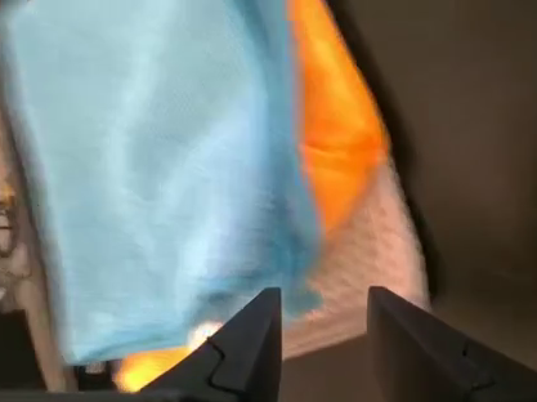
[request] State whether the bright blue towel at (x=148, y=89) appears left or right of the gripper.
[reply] left
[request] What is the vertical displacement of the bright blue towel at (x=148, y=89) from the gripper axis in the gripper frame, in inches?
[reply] up 2.1 inches
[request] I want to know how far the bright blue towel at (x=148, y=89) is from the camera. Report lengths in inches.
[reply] 6.9 inches
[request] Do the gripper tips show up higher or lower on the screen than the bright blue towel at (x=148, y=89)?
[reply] lower
